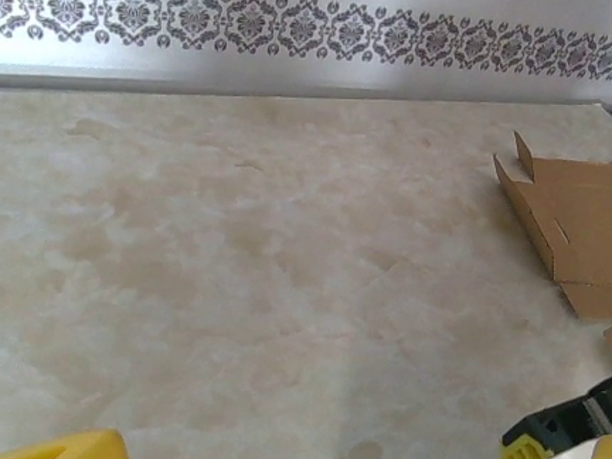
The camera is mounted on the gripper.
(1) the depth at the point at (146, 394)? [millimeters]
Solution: 392mm
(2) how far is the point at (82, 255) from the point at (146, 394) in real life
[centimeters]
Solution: 13.3cm
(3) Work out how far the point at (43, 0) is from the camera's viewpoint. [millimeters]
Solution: 550mm
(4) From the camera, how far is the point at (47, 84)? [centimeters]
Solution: 59.8cm
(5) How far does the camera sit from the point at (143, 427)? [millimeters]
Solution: 376mm
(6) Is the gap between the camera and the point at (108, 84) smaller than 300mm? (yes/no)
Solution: no
